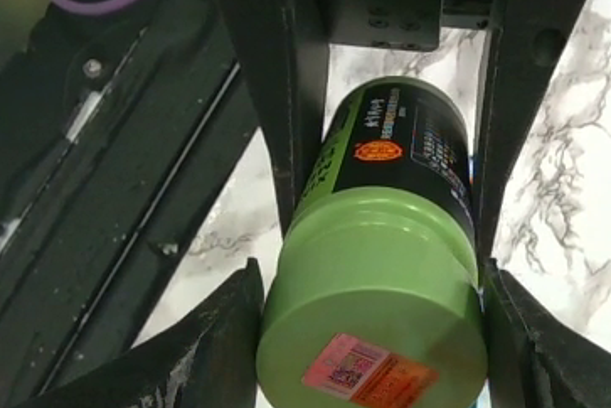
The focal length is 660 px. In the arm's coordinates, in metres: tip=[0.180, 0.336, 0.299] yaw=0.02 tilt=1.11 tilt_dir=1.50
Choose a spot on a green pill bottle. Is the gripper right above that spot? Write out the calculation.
Green pill bottle: pixel (371, 356)
Spot straight below the gripper: (376, 288)
Error right in the image ≈ -0.002 m
Error up in the image ≈ -0.015 m
Image right, in the arm's axes = (cos(yaw), sin(yaw)) = (cos(0.02), sin(0.02)) = (1.000, 0.020)
Image up, in the arm's axes = (-sin(yaw), cos(yaw)) = (-0.020, 1.000)
Move = error right × image right + error up × image up = -0.002 × (1.000, 0.020) + (-0.015) × (-0.020, 1.000) = (-0.002, -0.015) m
New position = tip + move = (0.180, 0.336) + (-0.002, -0.015) = (0.178, 0.321) m
Length of the move = √((-0.002)² + (-0.015)²) = 0.015 m
Lined up (within 0.02 m)? 0.015 < 0.02, so yes
